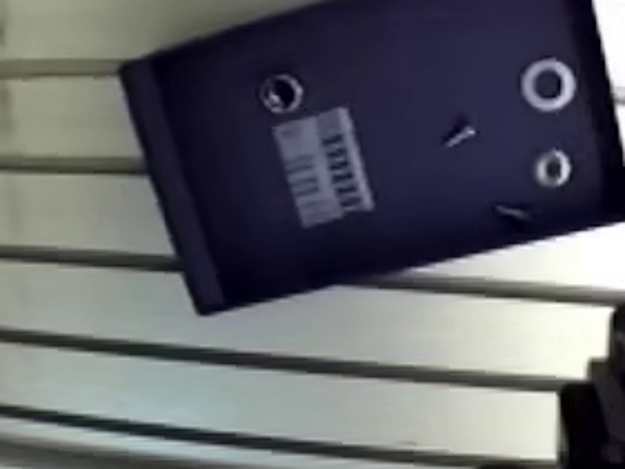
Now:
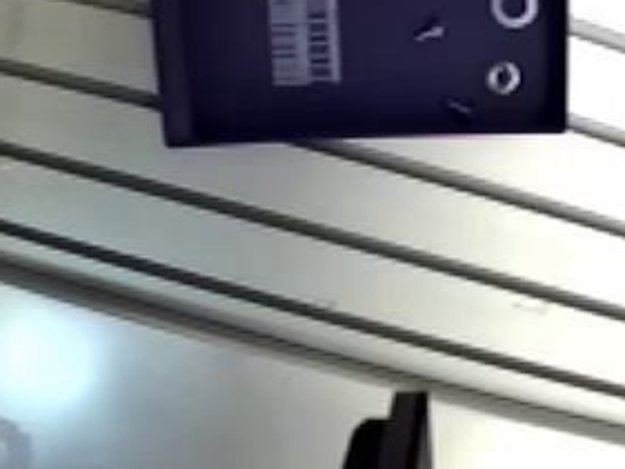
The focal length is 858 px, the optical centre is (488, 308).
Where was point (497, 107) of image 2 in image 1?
[553, 204]
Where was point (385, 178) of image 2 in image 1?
[444, 303]
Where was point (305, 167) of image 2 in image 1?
[353, 307]
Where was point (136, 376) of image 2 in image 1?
out of view
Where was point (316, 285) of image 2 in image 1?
[394, 428]
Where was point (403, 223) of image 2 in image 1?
[475, 347]
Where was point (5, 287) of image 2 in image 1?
out of view
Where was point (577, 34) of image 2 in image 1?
out of view
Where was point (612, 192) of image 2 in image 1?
out of view
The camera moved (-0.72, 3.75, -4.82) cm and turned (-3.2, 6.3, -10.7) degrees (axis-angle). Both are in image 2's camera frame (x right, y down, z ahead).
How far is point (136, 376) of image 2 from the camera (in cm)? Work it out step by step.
In image 1: out of view, so can't triangulate
Depth by eye ≈ 50.0 cm
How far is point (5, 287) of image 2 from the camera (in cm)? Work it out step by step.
In image 1: out of view, so can't triangulate
Depth by eye ≈ 47.0 cm
